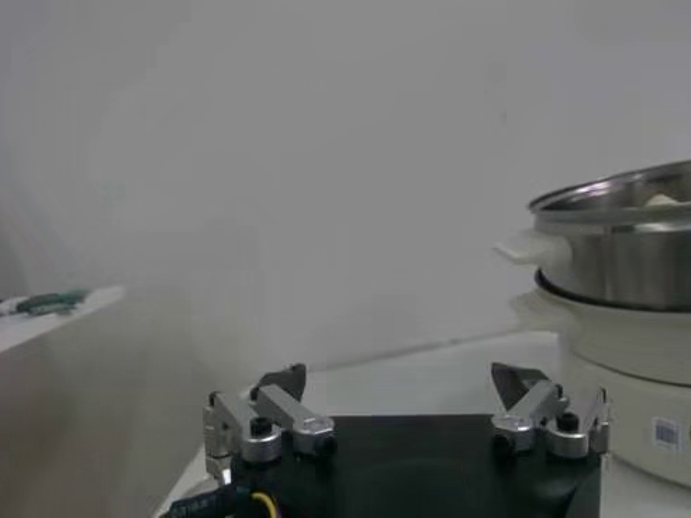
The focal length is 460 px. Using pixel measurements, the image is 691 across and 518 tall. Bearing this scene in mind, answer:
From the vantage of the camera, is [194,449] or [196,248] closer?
[196,248]

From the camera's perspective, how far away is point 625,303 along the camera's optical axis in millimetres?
320

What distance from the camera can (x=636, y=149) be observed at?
640 mm

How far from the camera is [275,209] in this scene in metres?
0.70

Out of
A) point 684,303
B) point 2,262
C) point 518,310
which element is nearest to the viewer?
point 684,303

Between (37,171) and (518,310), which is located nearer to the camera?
(518,310)

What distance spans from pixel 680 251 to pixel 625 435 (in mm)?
155

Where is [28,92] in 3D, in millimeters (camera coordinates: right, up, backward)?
(-458, 241, -698)

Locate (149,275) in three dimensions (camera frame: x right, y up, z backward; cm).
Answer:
(-30.1, -2.5, -73.4)

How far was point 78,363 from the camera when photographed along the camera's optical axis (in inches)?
30.44

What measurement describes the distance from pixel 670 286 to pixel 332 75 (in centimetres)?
51.5

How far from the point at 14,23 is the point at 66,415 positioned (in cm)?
60.4

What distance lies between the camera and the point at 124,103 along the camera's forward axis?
68.9 cm

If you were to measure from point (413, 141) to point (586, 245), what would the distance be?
0.37 meters

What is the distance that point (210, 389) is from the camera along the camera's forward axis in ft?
2.49

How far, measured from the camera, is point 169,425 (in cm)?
77.7

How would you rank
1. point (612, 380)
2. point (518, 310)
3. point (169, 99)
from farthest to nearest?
1. point (169, 99)
2. point (518, 310)
3. point (612, 380)

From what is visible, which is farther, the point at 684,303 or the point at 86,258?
the point at 86,258

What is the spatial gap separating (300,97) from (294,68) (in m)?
0.04

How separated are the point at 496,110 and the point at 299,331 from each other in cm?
44.1

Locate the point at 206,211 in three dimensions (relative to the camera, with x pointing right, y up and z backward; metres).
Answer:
(-0.207, 0.070, -0.708)

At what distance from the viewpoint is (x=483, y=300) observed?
69.4cm

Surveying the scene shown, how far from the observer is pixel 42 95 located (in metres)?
0.70
